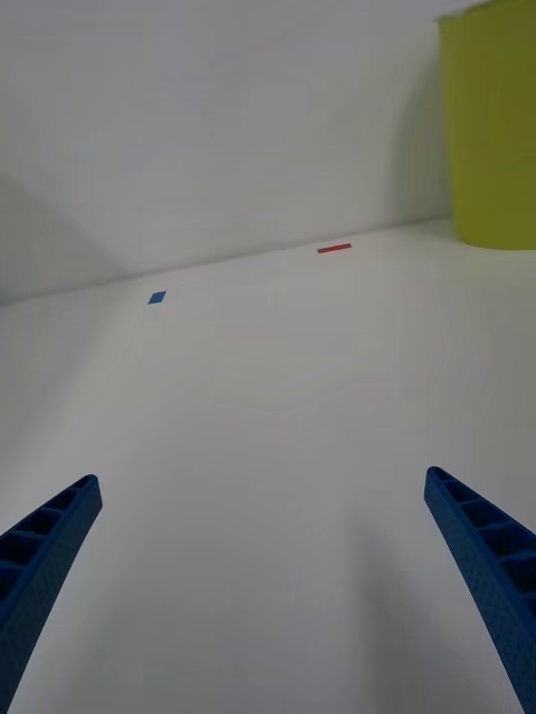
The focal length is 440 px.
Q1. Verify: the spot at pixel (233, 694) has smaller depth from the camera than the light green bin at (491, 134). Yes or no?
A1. Yes.

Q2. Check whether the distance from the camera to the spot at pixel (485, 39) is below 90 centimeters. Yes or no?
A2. Yes.

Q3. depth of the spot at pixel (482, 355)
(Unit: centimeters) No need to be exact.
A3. 32 centimeters.

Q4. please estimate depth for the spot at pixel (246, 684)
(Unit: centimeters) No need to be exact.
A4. 17 centimeters.

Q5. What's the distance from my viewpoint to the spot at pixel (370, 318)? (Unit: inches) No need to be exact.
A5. 16 inches.

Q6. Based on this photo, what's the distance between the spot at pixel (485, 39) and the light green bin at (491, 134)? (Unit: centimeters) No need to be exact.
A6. 8 centimeters.

